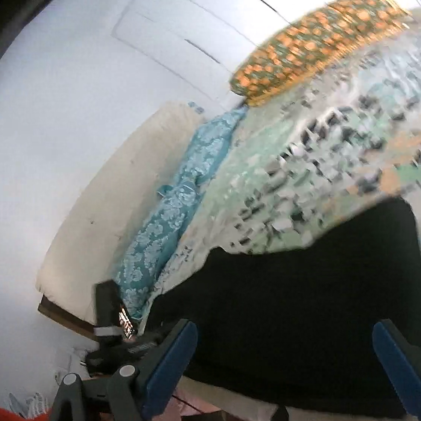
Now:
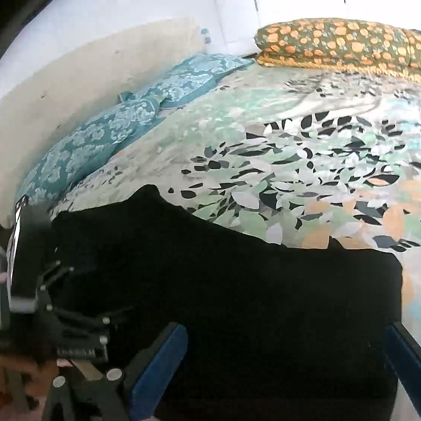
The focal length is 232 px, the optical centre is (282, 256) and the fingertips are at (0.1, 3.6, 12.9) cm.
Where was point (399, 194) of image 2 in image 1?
[389, 154]
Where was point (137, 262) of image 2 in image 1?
[223, 305]
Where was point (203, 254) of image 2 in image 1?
[263, 278]
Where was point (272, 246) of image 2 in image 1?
[307, 248]
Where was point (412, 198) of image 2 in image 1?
[401, 151]
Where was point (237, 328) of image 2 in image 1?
[295, 322]
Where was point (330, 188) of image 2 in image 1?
[337, 182]
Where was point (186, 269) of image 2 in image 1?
[255, 294]
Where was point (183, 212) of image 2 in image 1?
[244, 255]
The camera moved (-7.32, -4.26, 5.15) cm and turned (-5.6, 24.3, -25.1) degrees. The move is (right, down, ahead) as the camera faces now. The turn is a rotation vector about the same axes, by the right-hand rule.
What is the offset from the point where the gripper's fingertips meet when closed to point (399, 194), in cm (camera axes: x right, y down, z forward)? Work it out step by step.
Match in image 1: (389, 154)
Lens distortion: too large to triangulate
Estimated depth ≈ 27.2 cm
Right of the camera ≈ 15.6 cm
Down from the camera ≈ -8.3 cm
From the fingertips = (right, down, depth) - fingertips = (15.6, -8.3, 27.2) - (0.1, 3.6, 12.9) = (15.5, -11.9, 14.3) cm
Would closing now pinch that exact spot? no
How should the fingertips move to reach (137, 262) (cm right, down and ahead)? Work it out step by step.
Match in image 1: (223, 305)
Lens distortion: too large to triangulate
Estimated depth ≈ 23.5 cm
Right of the camera ≈ -17.1 cm
Down from the camera ≈ 0.6 cm
From the fingertips = (right, down, depth) - fingertips = (-17.1, 0.6, 23.5) - (0.1, 3.6, 12.9) = (-17.2, -3.0, 10.6) cm
Would closing now pinch that exact spot? no
